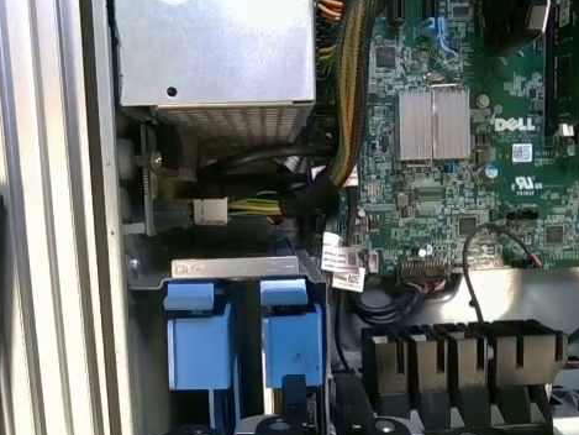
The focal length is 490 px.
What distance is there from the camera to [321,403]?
0.180 meters

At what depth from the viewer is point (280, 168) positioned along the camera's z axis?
31.0 cm

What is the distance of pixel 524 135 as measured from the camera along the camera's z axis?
0.313 m

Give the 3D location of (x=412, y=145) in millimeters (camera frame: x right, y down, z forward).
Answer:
(76, -44, 302)

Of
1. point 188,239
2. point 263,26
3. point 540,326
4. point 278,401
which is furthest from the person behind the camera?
point 540,326

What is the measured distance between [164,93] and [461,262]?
229mm

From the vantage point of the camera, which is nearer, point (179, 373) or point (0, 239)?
point (179, 373)

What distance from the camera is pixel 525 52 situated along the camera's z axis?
0.310 m

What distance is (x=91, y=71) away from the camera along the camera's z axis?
152 mm

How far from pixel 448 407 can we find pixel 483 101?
0.612ft

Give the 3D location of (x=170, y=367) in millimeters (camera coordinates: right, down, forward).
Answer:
(-42, 53, 169)

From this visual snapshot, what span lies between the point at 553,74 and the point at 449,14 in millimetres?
75

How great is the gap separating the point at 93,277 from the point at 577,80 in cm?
32.8

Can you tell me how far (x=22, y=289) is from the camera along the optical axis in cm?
32.4

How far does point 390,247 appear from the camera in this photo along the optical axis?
312mm

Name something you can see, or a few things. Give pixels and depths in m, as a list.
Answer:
- metal box (212, 24): 0.156 m
- disk (198, 352): 0.170 m

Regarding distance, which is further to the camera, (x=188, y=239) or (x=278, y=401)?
(x=188, y=239)

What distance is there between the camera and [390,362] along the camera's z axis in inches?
9.42
